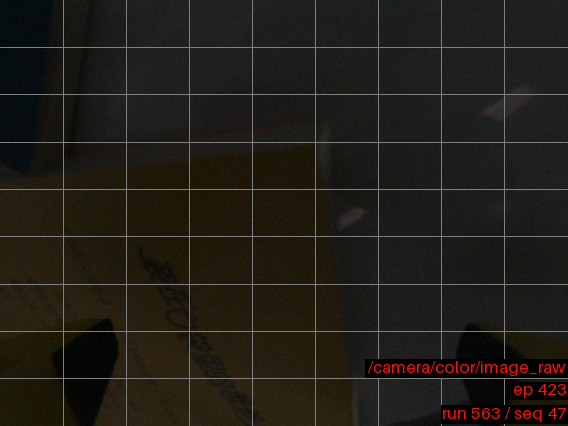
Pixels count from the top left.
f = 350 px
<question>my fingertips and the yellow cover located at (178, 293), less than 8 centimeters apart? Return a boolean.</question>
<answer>true</answer>
